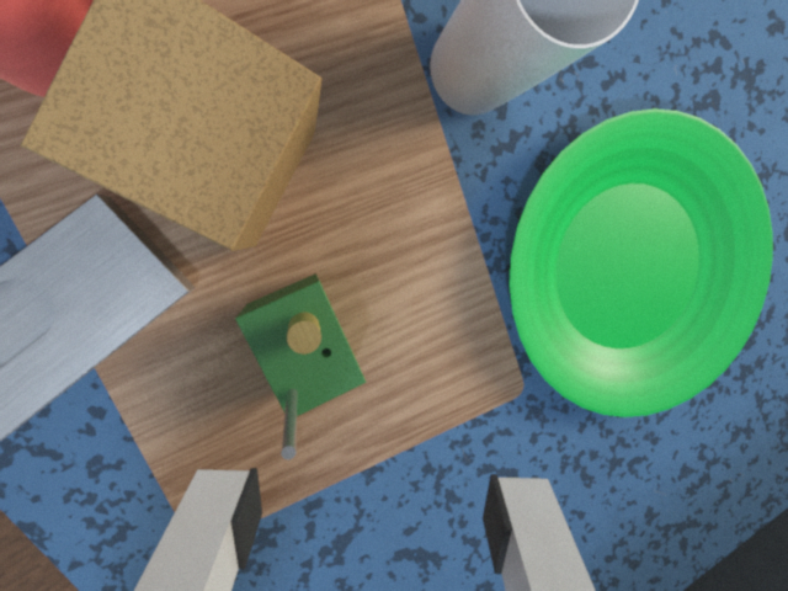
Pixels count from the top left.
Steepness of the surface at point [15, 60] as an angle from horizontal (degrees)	90
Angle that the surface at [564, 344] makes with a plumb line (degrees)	67
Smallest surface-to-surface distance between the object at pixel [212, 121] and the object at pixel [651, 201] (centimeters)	14
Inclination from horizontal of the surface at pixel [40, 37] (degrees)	90
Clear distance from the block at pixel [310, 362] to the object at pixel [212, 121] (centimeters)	3
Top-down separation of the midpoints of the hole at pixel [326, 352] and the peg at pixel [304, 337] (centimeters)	2
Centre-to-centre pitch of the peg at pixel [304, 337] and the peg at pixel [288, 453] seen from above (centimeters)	4
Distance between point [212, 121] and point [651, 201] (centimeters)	31
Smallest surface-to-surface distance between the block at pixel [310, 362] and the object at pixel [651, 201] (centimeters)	11
